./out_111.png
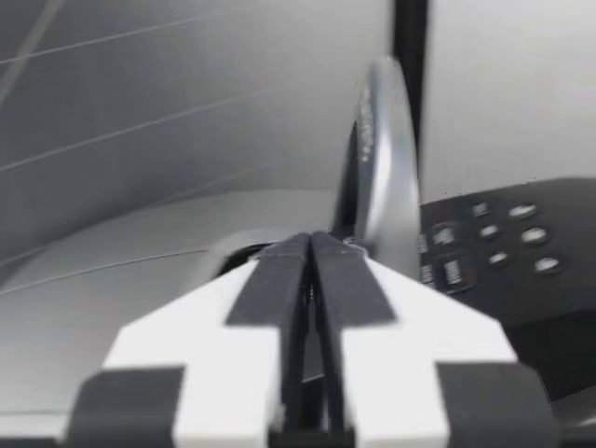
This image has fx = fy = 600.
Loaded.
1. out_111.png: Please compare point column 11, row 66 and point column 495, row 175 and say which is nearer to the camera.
Looks like point column 11, row 66.
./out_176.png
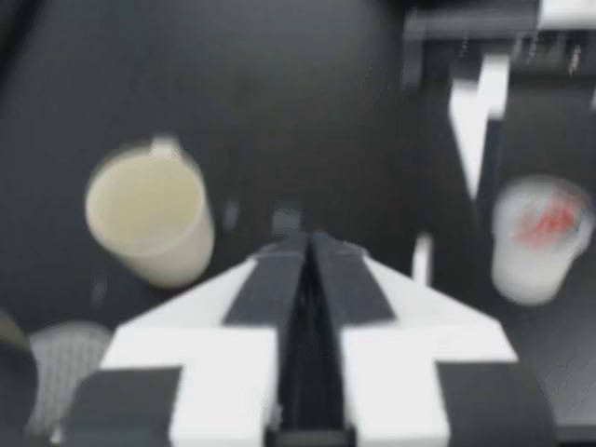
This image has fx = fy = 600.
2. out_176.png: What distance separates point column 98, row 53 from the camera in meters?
It's 0.494 m away.
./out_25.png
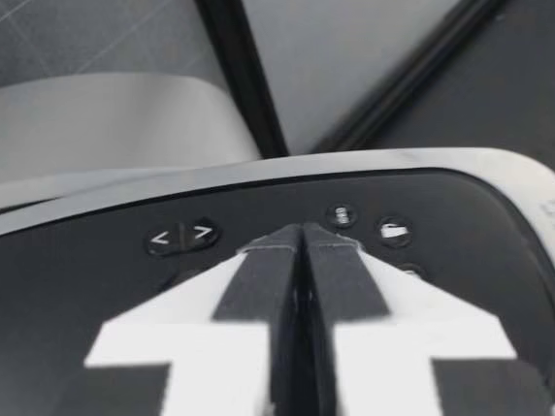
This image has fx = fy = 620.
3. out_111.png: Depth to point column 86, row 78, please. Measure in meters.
I'd say 0.282 m.
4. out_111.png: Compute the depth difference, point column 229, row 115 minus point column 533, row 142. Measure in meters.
About -0.181 m.
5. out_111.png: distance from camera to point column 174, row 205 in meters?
About 0.320 m.
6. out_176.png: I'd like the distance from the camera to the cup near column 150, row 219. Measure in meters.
Approximately 0.408 m.
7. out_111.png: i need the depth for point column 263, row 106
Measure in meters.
Depth: 0.350 m.
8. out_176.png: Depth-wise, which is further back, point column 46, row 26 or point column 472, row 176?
Point column 46, row 26, it's more distant.
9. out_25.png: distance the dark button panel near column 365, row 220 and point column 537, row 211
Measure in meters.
roughly 0.052 m
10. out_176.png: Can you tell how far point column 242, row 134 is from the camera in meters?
0.459 m or so.
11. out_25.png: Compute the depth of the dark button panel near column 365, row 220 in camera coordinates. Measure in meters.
I'd estimate 0.173 m.
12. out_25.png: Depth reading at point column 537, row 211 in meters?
Roughly 0.179 m.
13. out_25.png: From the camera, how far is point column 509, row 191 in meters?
Approximately 0.183 m.
